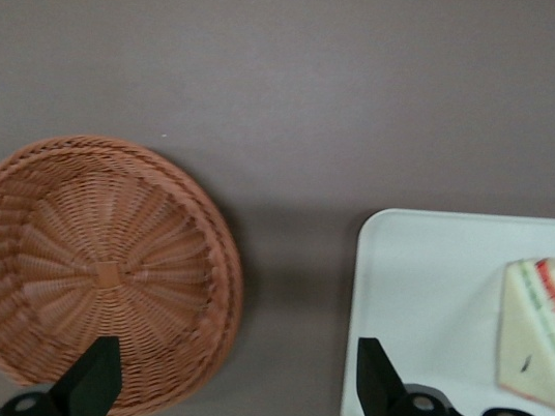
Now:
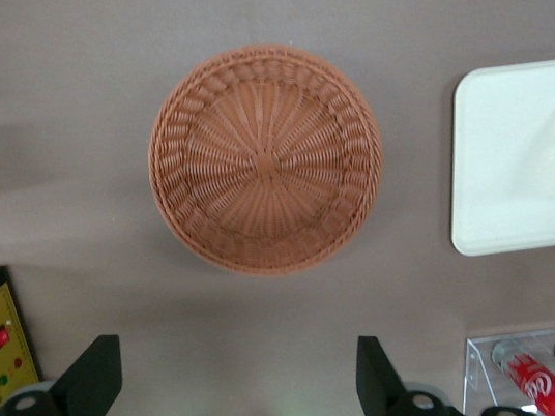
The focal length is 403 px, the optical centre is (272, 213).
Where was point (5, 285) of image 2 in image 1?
out of view
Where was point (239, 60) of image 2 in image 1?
[75, 149]
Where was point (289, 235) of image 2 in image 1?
[131, 364]
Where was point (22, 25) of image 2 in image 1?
out of view
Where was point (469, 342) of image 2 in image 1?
out of view
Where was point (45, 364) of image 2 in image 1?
out of view
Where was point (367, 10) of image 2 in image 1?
[260, 114]
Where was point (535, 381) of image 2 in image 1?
out of view
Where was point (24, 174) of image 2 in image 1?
out of view
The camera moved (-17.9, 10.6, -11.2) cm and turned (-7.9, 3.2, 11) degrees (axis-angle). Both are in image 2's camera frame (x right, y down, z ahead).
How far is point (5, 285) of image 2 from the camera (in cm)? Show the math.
Match in image 1: out of view, so can't triangulate
Depth by eye ≈ 57.7 cm
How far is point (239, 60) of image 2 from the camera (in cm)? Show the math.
Match in image 1: (75, 149)
Lens distortion: small
Corrected for the turn = (75, 149) rotated by (7.9, -3.2, -11) degrees = (26, 132)
Disparity in x = 26 − 239 = -213 px
Pixels from centre = 26 − 272 = -246 px
Depth = (focal length × move right − pixels from centre × move ahead) ÷ disparity = (403 × (-17.9) − (-246) × (-11.2)) ÷ (-213) = (-7213.7 − 2755.2) ÷ (-213) = -9968.9 ÷ (-213) = 46.8 cm
